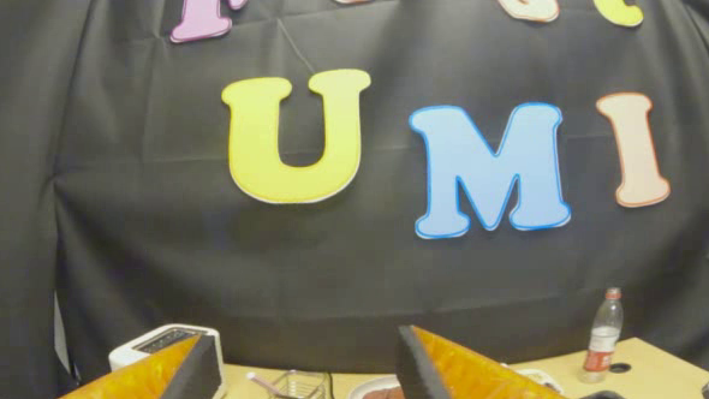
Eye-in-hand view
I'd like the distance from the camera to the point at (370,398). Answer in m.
0.670
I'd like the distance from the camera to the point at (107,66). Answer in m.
0.882
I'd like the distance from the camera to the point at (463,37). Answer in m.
0.846
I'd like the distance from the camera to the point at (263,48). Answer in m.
0.875
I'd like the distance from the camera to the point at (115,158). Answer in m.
0.845
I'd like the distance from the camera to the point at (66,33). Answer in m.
0.835
